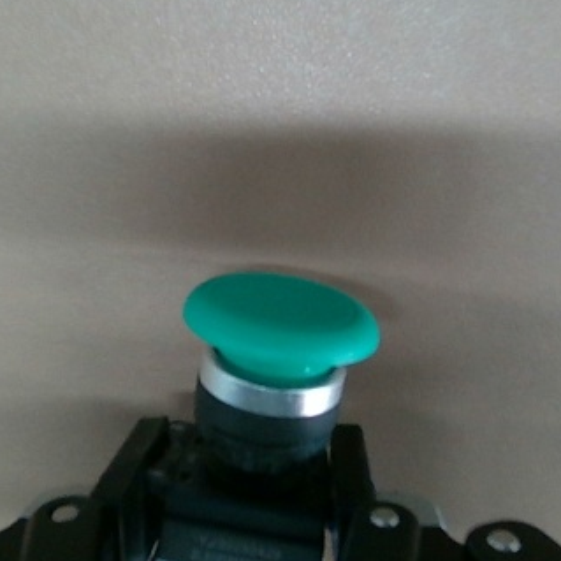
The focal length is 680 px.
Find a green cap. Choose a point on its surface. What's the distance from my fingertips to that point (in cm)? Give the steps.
Where the fingertips would meet: at (251, 463), depth ≈ 16.4 cm
Green cap: at (282, 327), depth ≈ 13.3 cm
Forward = object depth - fingertip depth = 13.3 - 16.4 = -3.1 cm
Right of the fingertips ≈ 0.8 cm
Down from the fingertips ≈ -3.8 cm
Straight-line distance = √(forward² + right² + down²) = √((-3.1)² + 0.8² + (-3.8)²) = 5.0 cm
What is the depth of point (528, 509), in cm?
17.2
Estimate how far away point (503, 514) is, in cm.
17.3
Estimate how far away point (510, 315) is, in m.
0.164
